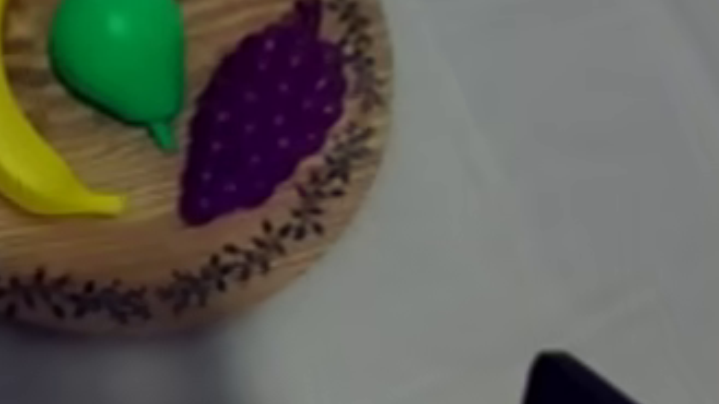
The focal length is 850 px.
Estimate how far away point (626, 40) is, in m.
0.547
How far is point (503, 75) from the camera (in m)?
0.505
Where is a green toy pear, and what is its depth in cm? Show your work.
Location: (116, 33)
Edge pixels: (50, 45), (182, 64)
Size in pixels = √((182 - 50)² + (64 - 45)²) = 133 px
Physical size ≈ 6.4 cm
Depth = focal length × physical size / size in pixels = 850 × 6.4 / 133 = 40.9 cm
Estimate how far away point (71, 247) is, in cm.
39.2
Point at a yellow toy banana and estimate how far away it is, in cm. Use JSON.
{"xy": [25, 171], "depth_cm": 37.1}
